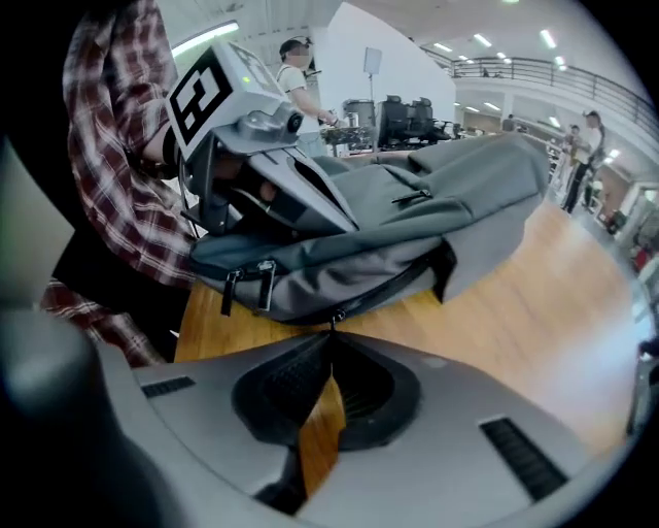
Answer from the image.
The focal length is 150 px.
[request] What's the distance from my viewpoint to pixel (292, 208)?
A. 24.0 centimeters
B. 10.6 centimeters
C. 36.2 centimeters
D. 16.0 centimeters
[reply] B
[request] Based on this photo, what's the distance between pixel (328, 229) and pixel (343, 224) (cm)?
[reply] 1.4 centimeters
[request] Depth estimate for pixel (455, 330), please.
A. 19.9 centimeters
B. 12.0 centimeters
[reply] B
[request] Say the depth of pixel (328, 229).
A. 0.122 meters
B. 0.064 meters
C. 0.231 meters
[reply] A
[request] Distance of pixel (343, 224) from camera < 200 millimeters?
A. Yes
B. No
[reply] A
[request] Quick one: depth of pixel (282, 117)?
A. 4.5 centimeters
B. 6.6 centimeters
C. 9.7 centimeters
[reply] C
